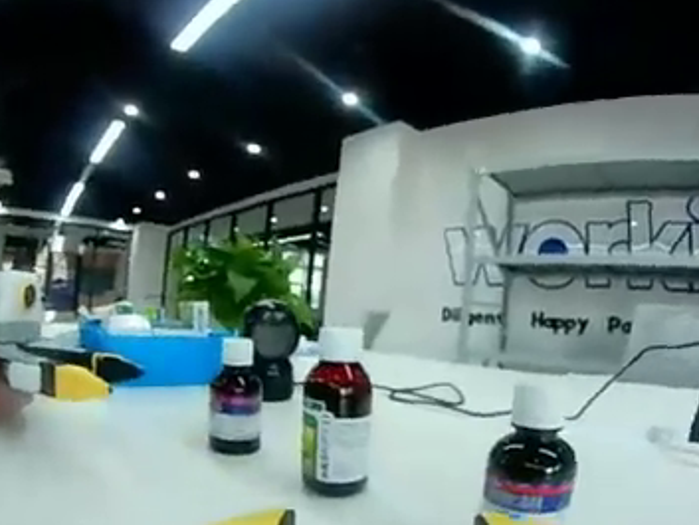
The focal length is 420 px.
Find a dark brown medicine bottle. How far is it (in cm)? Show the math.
Location: (335, 387)
Edges: (304, 410), (372, 413)
Size in pixels = √((372 − 304)² + (413 − 410)²) = 68 px
Physical size ≈ 4.5 cm
Depth = focal length × physical size / size in pixels = 420 × 4.5 / 68 = 27.8 cm
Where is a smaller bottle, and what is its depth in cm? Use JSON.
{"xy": [234, 391], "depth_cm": 32.3}
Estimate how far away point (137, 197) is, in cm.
545.7
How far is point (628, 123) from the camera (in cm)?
233.0
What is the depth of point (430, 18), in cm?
220.8
